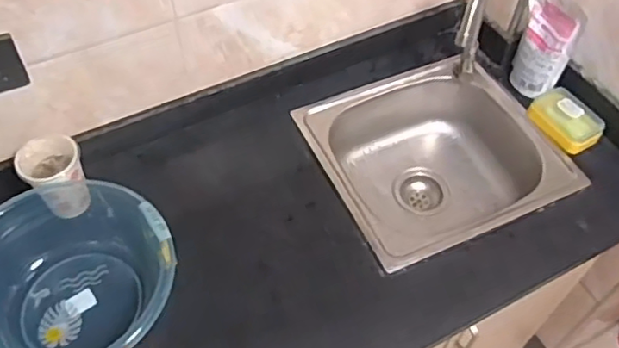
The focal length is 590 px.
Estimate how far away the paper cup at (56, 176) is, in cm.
90.5
